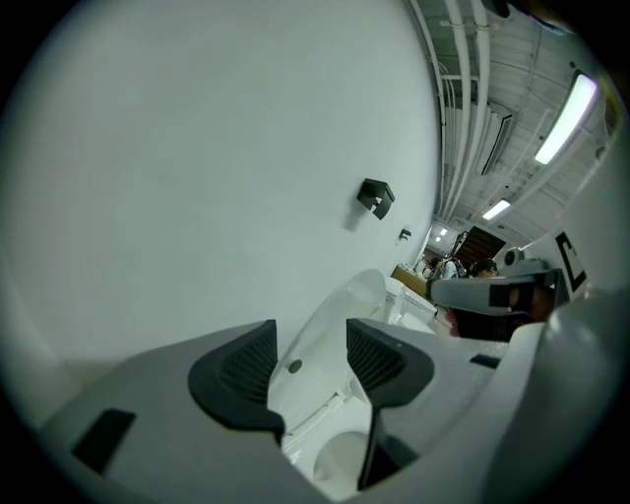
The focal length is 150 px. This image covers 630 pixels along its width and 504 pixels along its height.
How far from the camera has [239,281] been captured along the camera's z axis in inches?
15.25

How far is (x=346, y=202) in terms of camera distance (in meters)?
0.561

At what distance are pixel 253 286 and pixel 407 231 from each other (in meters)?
1.549

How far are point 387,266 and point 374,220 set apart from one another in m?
0.996

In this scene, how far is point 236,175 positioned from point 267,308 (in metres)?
0.449

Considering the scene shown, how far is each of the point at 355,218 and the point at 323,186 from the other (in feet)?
0.907

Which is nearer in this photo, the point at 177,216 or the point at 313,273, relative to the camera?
the point at 177,216

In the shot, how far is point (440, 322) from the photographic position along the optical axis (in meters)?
2.248

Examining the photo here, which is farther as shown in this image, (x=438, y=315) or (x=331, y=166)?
(x=438, y=315)

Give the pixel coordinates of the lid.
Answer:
(340,315)

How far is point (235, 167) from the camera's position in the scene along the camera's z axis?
0.260 meters

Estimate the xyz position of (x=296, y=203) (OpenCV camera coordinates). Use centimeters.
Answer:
(-4.7, -13.3, 40.5)

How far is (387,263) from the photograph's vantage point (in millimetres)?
1538

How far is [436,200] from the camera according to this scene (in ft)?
9.233

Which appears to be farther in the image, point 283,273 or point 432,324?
point 432,324

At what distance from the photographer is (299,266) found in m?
0.537

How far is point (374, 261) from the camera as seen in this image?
1150mm

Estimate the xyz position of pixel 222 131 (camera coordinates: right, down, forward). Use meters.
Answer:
(-0.170, -0.224, 0.208)
